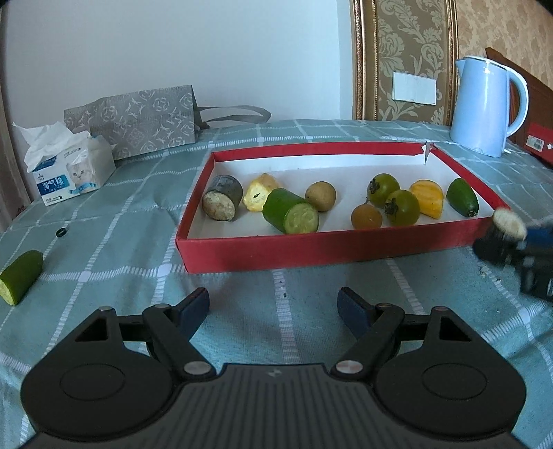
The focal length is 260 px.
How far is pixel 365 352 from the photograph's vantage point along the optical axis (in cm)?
6.7

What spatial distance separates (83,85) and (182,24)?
378 millimetres

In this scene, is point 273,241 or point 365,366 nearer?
point 365,366

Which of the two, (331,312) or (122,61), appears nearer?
(331,312)

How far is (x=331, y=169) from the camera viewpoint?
0.329 m

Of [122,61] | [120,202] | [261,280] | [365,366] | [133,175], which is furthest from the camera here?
[122,61]

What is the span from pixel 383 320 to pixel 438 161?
32.5 centimetres

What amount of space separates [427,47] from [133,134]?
2.813ft

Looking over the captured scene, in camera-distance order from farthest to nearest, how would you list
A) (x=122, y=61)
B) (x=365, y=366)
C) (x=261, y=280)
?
(x=122, y=61)
(x=261, y=280)
(x=365, y=366)

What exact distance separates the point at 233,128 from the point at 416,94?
22.85 inches

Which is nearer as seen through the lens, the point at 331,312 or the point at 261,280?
the point at 331,312

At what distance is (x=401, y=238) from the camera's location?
17.9cm

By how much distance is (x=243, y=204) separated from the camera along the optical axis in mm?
263

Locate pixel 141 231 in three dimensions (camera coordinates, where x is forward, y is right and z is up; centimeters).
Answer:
(24.1, -13.7, -0.1)

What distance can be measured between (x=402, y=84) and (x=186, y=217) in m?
0.763

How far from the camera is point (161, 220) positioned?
0.834ft

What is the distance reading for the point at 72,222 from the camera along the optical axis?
0.267 meters

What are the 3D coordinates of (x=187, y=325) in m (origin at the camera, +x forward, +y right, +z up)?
(0.109, -0.040, -0.044)

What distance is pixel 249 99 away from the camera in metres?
0.705

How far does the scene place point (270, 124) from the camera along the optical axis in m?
0.560

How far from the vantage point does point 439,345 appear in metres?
0.062

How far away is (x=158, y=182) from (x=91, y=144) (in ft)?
0.477

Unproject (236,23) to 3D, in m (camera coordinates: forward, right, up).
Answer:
(0.565, -0.111, 0.596)
